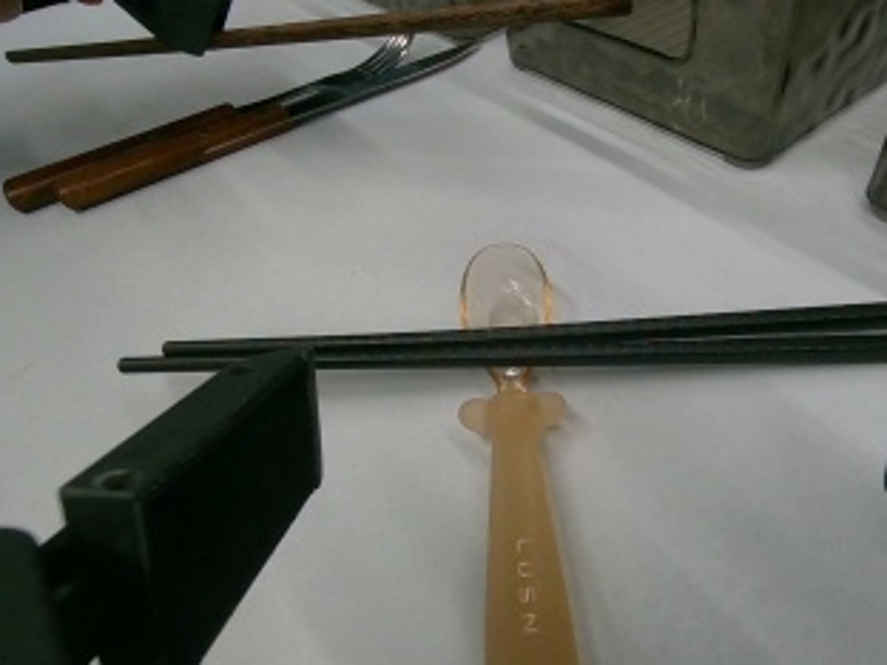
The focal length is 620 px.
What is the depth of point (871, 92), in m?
0.256
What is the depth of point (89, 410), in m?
0.183
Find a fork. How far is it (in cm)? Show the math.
Location: (89, 177)
Opposite edges: (12, 206), (396, 64)
Size in the image = sqrt((396 - 12)**2 + (206 - 64)**2) = 409 px
Physical size ~ 17.8 cm
Depth = focal length * physical size / size in the image = 620 * 17.8 / 409 = 27.0 cm
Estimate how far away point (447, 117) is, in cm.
27.8
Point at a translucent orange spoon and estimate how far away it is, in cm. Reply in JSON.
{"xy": [504, 285], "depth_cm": 20.0}
